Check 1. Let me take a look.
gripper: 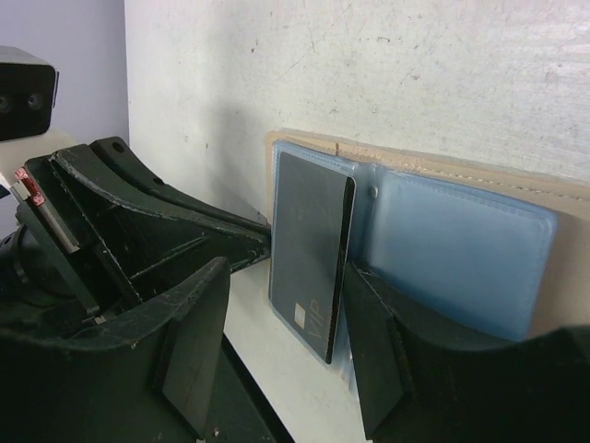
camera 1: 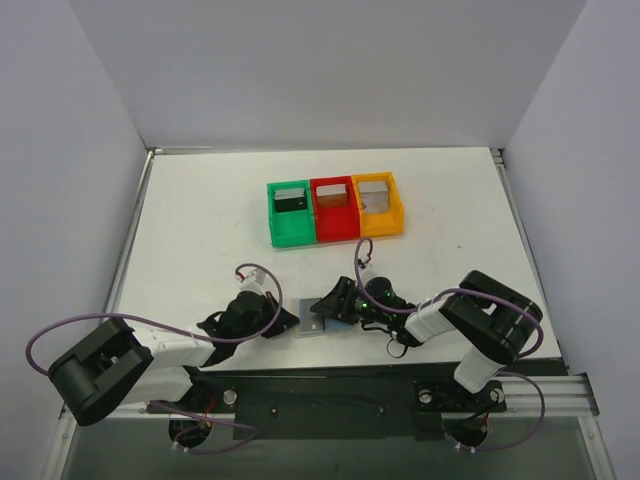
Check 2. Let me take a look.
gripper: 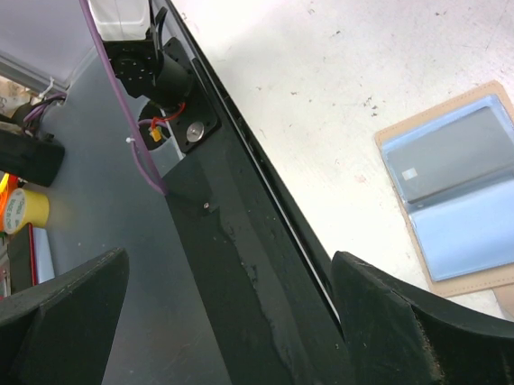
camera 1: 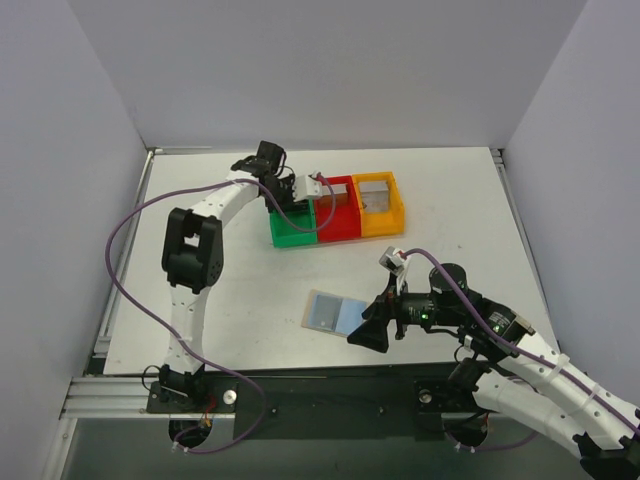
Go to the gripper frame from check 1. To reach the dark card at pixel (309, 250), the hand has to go right.
